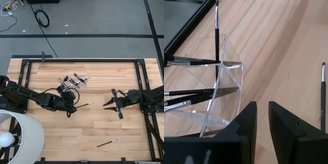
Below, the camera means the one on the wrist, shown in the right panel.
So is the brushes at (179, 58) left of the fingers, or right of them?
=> I'm going with left.
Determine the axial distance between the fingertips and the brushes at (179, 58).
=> Estimated 9.9 cm.
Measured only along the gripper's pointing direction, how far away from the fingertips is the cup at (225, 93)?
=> 12.1 cm forward.
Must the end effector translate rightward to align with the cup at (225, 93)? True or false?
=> False
